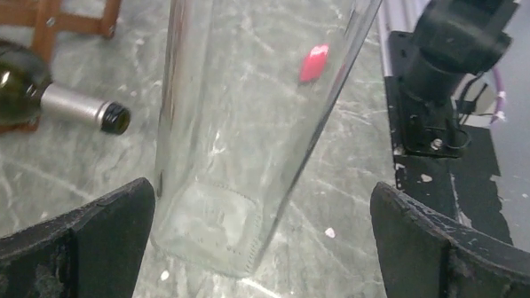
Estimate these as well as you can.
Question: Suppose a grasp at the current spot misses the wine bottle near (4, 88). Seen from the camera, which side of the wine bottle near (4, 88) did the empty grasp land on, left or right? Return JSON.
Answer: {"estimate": "right"}

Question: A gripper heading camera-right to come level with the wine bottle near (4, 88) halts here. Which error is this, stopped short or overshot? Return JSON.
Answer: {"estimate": "overshot"}

